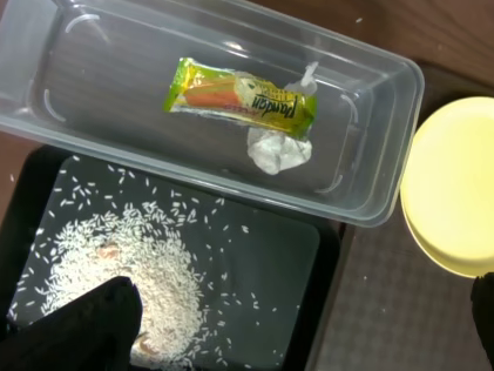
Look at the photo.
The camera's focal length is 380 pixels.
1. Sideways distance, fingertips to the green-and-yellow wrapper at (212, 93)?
3.1 in left
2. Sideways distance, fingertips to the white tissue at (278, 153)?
0.9 in left
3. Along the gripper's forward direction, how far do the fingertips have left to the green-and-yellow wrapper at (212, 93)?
around 10.1 in
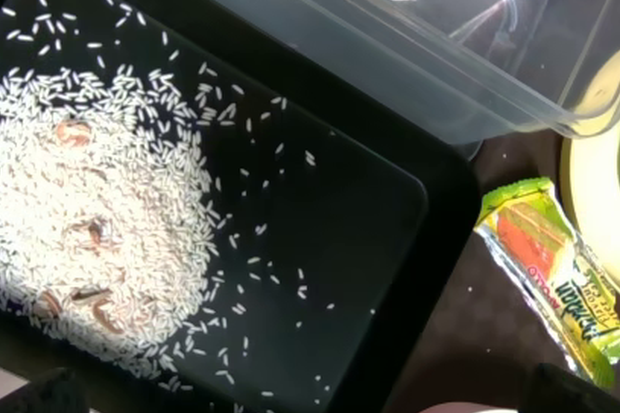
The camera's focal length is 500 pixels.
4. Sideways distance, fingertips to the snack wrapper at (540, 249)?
5.7 in right
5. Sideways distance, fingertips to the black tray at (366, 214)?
1.5 in right
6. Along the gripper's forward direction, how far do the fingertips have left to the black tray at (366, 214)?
around 7.2 in
